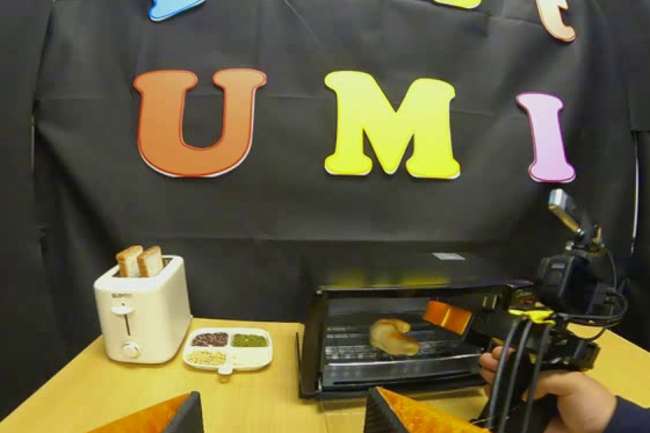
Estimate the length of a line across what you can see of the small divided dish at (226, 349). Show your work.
Physical size ≈ 14.7 cm
Opposite edges: (183, 351), (272, 351)
Apparent size = 272 - 183 = 89 px
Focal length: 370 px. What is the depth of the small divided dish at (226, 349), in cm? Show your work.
Distance = focal length × physical size / apparent size = 370 × 14.7 / 89 = 61.1 cm
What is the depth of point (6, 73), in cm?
54.1
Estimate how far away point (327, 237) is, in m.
0.830
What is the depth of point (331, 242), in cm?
83.0
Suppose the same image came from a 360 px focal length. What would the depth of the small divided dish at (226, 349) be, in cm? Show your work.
Distance = focal length × physical size / apparent size = 360 × 14.7 / 89 = 59.5 cm
